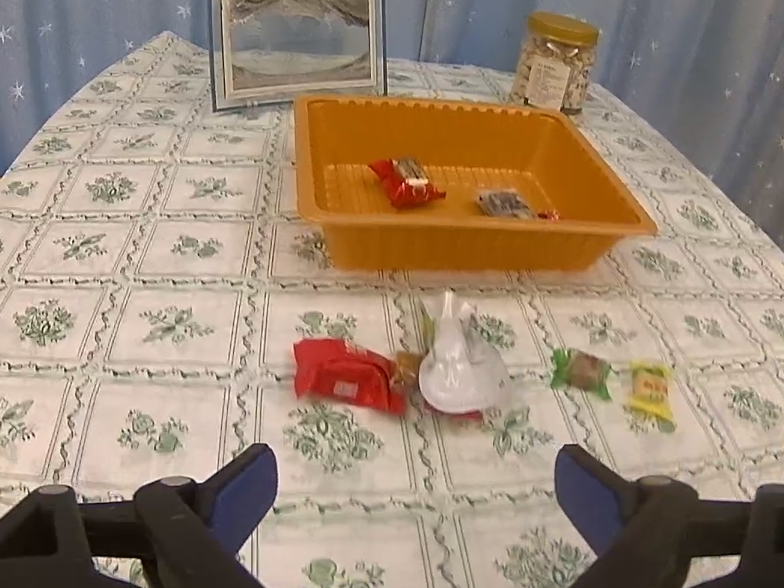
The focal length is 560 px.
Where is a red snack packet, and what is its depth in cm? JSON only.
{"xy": [333, 368], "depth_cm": 30.2}
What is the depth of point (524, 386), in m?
0.346
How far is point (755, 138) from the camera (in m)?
1.121
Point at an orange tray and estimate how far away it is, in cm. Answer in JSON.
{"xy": [471, 147], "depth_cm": 53.4}
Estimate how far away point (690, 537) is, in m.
0.080
